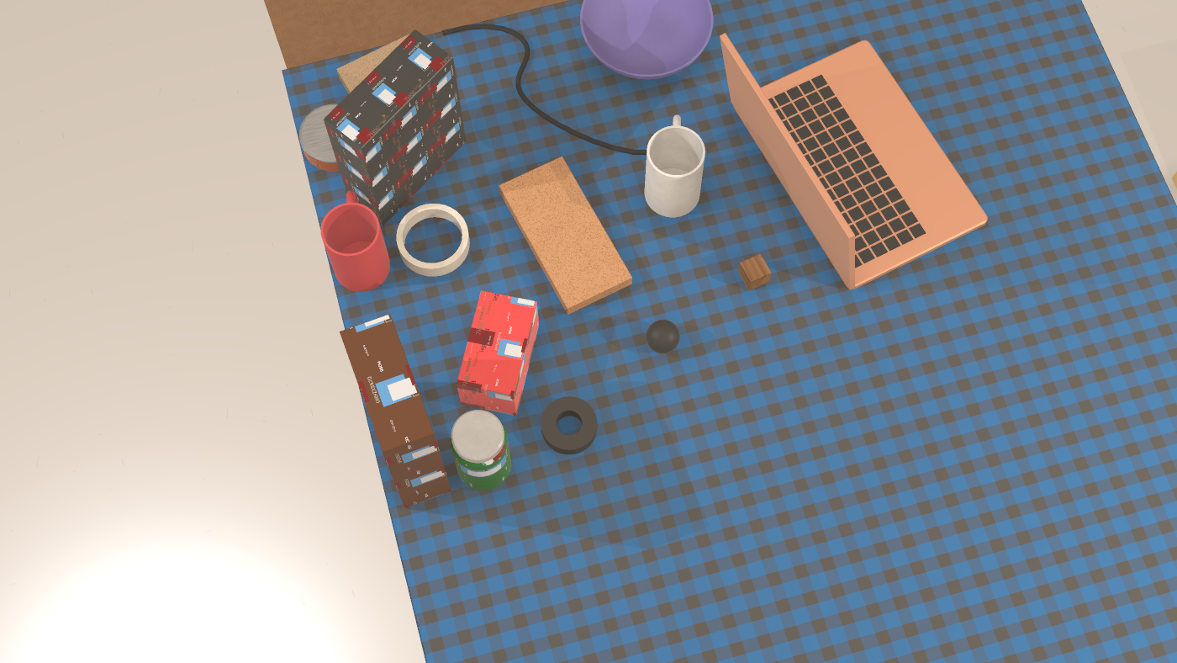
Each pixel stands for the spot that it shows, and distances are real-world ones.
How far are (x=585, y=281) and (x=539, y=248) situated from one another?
0.244 ft

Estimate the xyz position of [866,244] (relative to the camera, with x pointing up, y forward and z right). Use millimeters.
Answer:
(111, 2075, 354)

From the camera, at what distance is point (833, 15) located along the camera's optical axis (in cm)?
221.7

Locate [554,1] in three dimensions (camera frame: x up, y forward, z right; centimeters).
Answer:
(53.9, 266.1, -5.6)

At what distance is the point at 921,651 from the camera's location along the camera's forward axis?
1.894 meters

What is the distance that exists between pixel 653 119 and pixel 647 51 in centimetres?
10.2

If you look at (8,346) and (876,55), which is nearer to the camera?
(876,55)

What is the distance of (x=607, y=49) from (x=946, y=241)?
1.698 feet

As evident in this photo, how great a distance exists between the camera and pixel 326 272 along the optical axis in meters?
3.065

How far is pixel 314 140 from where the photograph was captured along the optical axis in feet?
6.918

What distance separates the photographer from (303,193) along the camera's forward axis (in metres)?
3.127

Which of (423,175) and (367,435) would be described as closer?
(423,175)

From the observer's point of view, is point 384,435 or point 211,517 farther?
point 211,517

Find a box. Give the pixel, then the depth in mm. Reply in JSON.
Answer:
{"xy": [396, 410], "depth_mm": 1773}

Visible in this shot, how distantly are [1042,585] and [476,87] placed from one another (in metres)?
0.964

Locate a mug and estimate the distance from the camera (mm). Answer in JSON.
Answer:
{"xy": [355, 236], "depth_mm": 2074}

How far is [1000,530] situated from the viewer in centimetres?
194.7

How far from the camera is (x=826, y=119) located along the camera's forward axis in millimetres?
2142

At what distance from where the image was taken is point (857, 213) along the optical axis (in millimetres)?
2091
